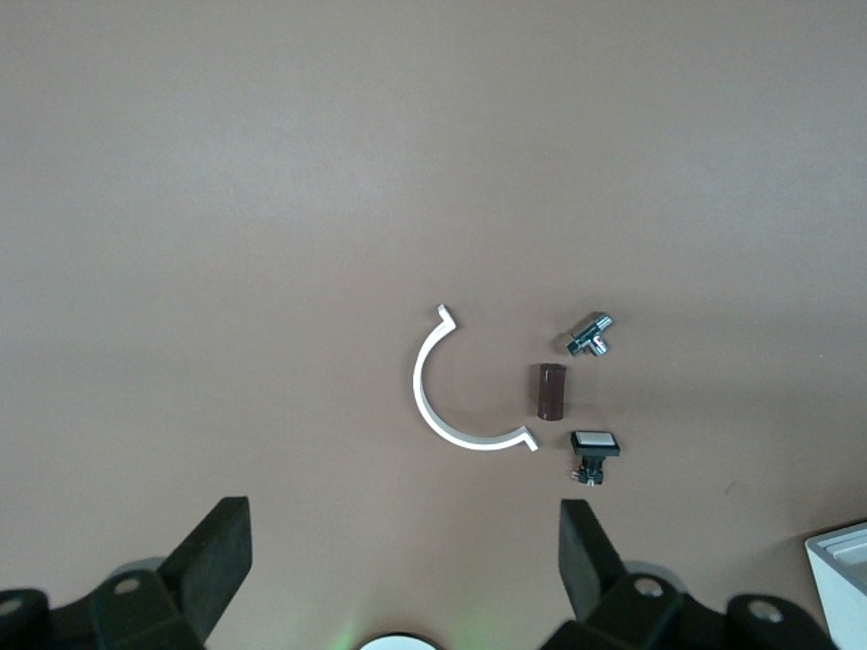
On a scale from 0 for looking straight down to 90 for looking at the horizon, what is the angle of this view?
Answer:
11 degrees.
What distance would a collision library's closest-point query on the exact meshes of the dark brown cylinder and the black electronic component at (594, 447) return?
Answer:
1.1in.
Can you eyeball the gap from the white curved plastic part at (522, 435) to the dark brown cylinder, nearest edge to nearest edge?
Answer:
0.8in.
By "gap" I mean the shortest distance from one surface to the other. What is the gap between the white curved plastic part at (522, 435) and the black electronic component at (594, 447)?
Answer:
1.5in.
